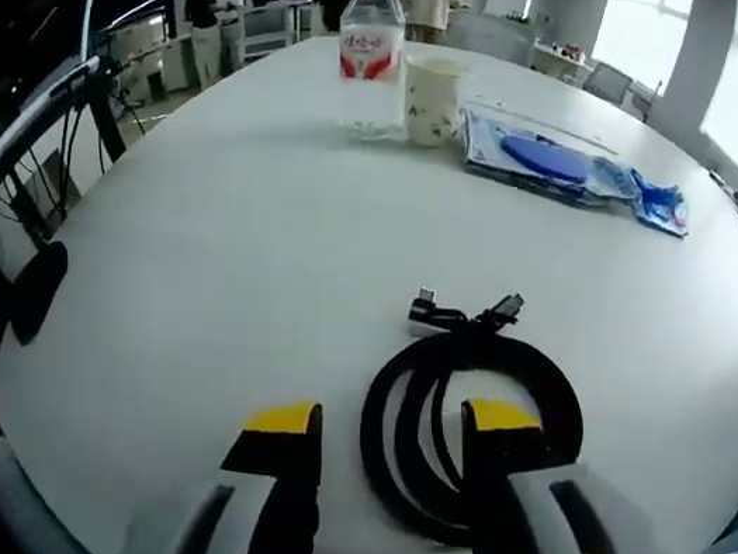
Operator: The point at 610,110 and the point at 599,149: which one is nearer to the camera?
a: the point at 599,149 b: the point at 610,110
Robot: a
Operator: Now find how far the point at 599,149 is from the point at 600,139.
a: 4 cm b: 7 cm
Robot: b
Operator: distance camera the point at 451,203
a: 10 cm b: 21 cm
Robot: b
Operator: Depth estimate for the point at 600,139, please.
a: 71 cm b: 36 cm c: 10 cm d: 19 cm
Robot: b
Operator: Distance between the point at 610,110 and the point at 177,401 please
a: 113 cm b: 243 cm
Robot: a
Operator: How far into the scene is the point at 198,355, counting from the camera?
a: 14 cm b: 4 cm c: 26 cm d: 7 cm
Robot: a
Operator: Does the gap between the lens and the point at 177,401 exceed 20 cm?
a: No b: Yes
Robot: a
